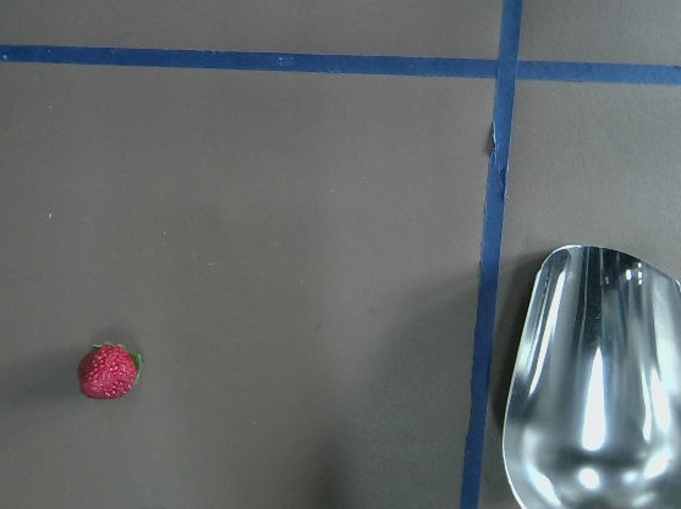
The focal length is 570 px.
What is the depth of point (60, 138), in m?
0.334
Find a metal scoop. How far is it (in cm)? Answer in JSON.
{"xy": [589, 387], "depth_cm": 29.3}
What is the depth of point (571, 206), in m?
0.306
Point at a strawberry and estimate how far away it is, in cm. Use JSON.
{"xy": [111, 372], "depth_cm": 31.7}
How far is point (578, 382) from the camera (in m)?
0.293
